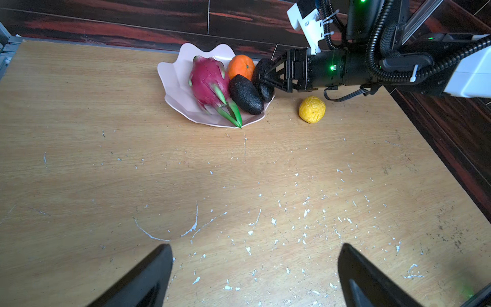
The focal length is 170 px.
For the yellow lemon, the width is 0.07 m.
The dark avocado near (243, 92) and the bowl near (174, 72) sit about 0.16 m from each other.
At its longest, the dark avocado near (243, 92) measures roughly 0.08 m.
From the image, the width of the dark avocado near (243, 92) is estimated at 0.05 m.
